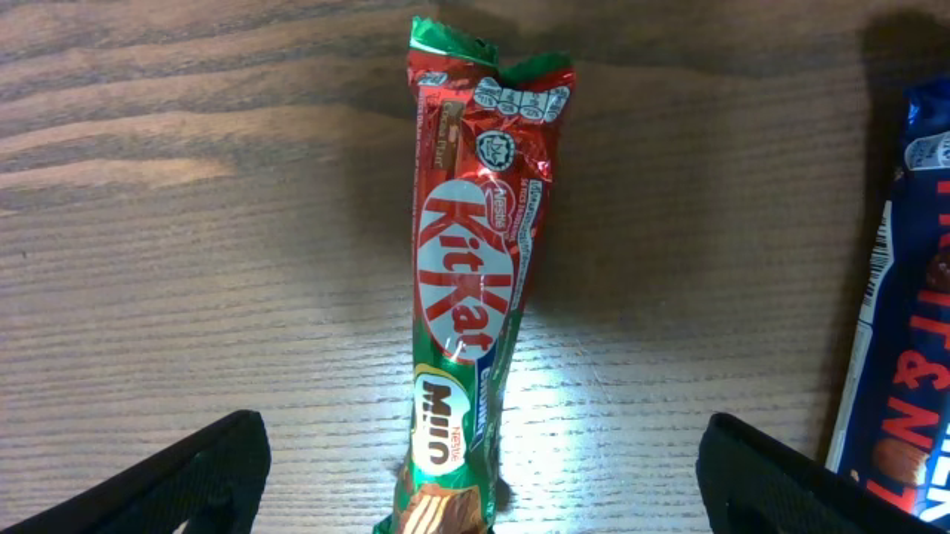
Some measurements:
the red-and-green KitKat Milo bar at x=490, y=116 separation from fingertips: 6.6 cm.
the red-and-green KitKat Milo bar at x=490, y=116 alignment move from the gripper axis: 0.3 cm to the right, 5.6 cm up.
